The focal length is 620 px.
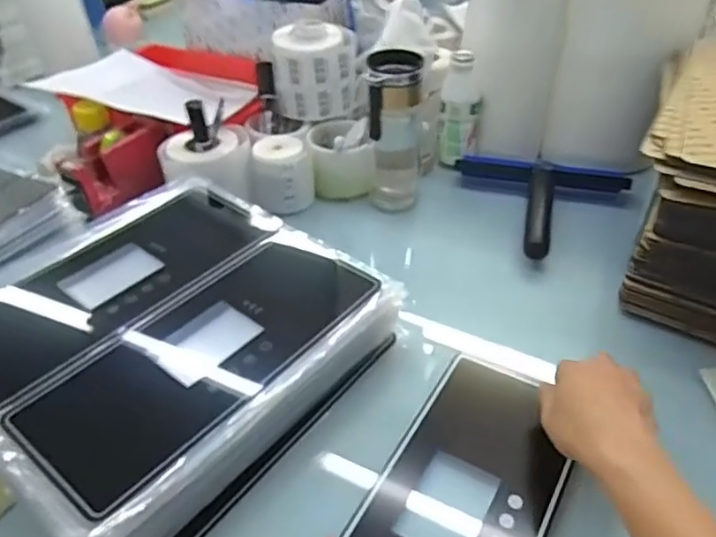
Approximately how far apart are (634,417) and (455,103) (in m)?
0.49

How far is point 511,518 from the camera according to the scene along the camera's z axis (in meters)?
0.46

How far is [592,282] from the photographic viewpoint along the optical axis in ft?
2.77

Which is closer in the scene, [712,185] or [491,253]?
[712,185]

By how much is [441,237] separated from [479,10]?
0.30 m

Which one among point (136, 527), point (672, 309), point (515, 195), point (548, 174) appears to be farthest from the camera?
point (515, 195)

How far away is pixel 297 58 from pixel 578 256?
0.46m

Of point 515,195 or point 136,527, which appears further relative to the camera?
point 515,195

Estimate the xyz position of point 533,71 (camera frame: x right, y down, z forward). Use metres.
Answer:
(0.229, -0.257, 0.794)

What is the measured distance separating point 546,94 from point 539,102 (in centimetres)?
1.3

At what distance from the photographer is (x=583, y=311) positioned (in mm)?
852

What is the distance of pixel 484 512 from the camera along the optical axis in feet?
1.51

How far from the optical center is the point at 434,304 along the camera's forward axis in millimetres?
896

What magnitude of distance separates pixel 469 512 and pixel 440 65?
57.9cm

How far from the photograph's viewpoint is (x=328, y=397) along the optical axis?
529 mm

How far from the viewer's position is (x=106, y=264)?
60.5 centimetres

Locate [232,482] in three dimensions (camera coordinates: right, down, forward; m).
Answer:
(-0.094, 0.161, 0.471)

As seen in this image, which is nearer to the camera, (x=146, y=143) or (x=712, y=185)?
(x=712, y=185)

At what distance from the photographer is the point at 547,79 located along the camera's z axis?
2.584 ft

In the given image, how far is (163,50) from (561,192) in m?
0.66

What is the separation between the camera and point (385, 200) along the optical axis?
773 mm

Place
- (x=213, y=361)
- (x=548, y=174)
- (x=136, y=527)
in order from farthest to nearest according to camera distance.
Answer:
(x=548, y=174) > (x=213, y=361) > (x=136, y=527)

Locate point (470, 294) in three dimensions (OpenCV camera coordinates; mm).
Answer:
(161, 37, 880)
